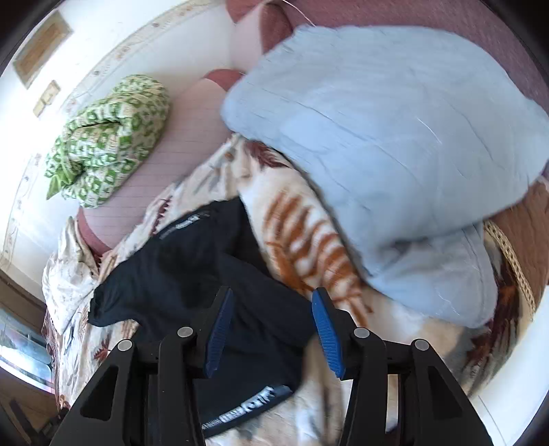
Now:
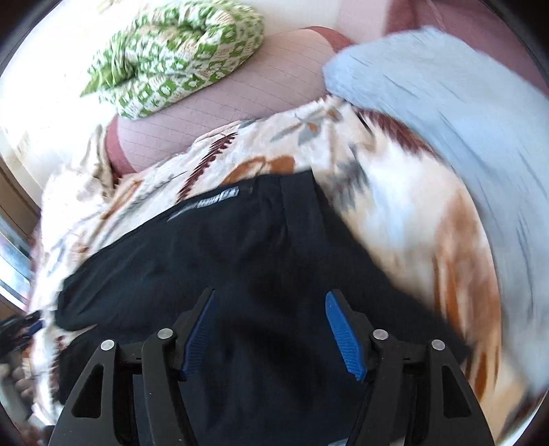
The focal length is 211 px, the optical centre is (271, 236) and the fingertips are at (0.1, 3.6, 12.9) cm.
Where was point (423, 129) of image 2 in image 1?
[275, 143]
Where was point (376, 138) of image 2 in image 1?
[251, 167]
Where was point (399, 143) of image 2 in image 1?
[259, 165]
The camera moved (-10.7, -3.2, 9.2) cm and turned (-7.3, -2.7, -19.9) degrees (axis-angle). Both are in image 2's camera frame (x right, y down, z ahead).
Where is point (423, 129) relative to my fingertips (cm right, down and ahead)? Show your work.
Same point in image 1: (275, 143)
Lens distortion: too large to triangulate
Depth by eye ≈ 17.2 cm
Right of the camera ≈ 17.6 cm
Down from the camera ≈ -12.4 cm
Offset = (right, down, depth) - fingertips = (17.6, -12.4, 17.2) - (0.1, 3.6, 12.9) = (17.5, -16.0, 4.3) cm
Between the fingers? no
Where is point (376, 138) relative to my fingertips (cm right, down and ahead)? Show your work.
Same point in image 1: (251, 167)
Lens distortion: too large to triangulate
Depth by eye ≈ 23.3 cm
Right of the camera ≈ 13.9 cm
Down from the camera ≈ -12.9 cm
Offset = (right, down, depth) - fingertips = (13.9, -12.9, 23.3) - (0.1, 3.6, 12.9) = (13.8, -16.5, 10.4) cm
Between the fingers? no
